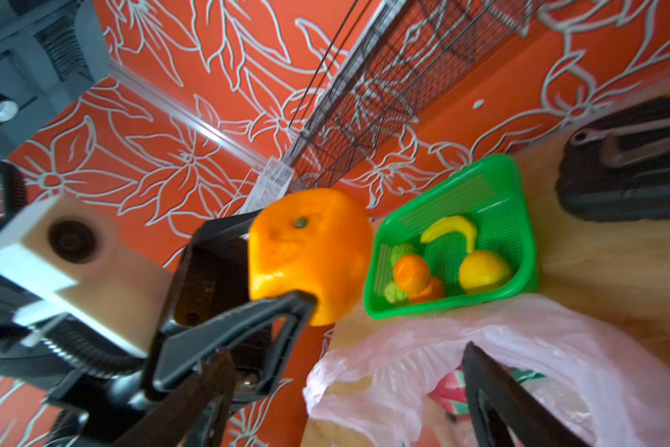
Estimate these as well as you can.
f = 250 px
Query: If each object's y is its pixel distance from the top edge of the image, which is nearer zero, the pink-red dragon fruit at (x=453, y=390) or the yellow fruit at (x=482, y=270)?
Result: the yellow fruit
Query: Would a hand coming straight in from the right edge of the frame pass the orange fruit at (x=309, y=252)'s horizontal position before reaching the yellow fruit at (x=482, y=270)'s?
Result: no
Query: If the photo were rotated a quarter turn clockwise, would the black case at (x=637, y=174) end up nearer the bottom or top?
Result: bottom
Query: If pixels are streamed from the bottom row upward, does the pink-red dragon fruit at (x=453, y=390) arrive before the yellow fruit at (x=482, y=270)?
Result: yes
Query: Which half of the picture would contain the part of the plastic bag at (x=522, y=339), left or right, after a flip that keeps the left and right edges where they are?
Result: right
